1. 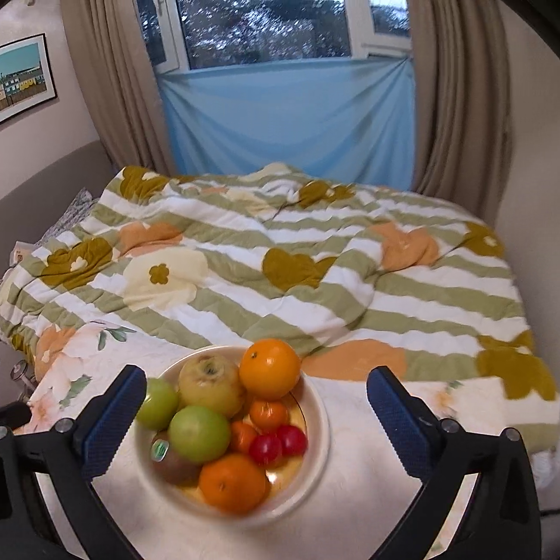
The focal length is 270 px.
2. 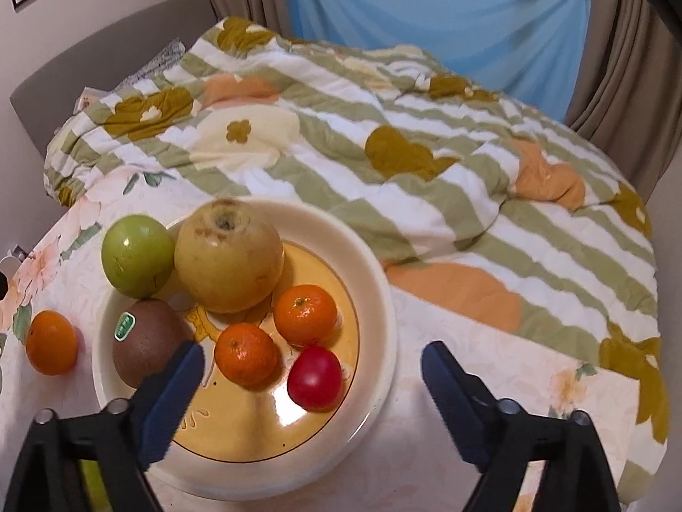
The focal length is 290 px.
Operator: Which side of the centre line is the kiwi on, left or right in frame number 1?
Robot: left
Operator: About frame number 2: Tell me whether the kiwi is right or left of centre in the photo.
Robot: left
